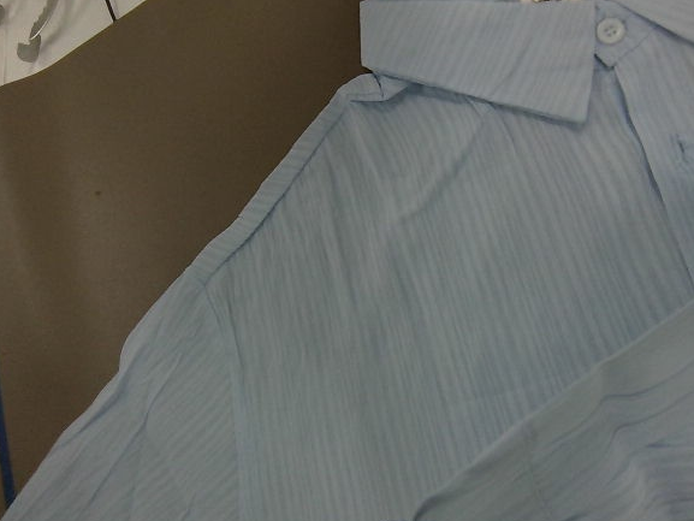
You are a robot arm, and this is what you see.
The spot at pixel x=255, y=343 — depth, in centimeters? 31.3 cm
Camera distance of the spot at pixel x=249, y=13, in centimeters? 34.9 cm
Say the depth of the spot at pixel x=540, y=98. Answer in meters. 0.267 m
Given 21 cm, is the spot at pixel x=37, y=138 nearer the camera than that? nope
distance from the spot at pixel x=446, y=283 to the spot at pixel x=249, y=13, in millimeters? 213 mm
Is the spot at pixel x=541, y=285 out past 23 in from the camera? nope
